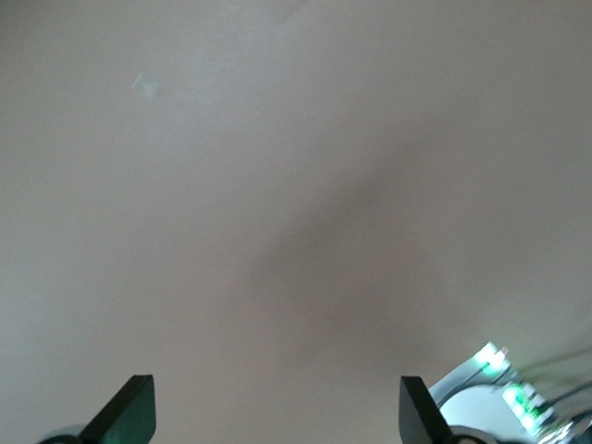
How far is point (320, 41) from point (448, 383) (mm)? 576
How far is point (559, 137) from point (221, 166) (mm)? 483
How far is point (328, 324) from point (380, 49) (mm)? 405
